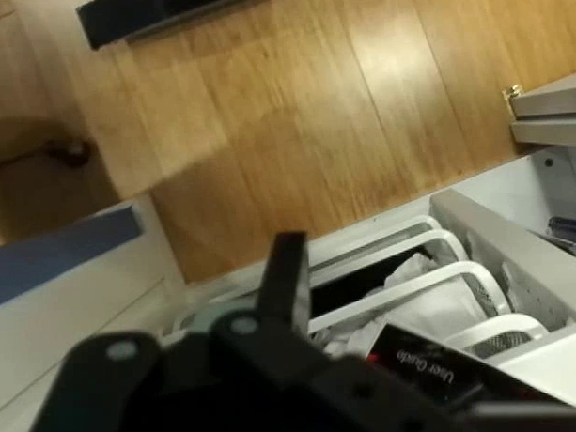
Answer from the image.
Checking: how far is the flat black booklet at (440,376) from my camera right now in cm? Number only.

38.8

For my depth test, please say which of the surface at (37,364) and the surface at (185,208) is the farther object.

surface at (185,208)

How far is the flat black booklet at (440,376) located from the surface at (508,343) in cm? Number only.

9.3

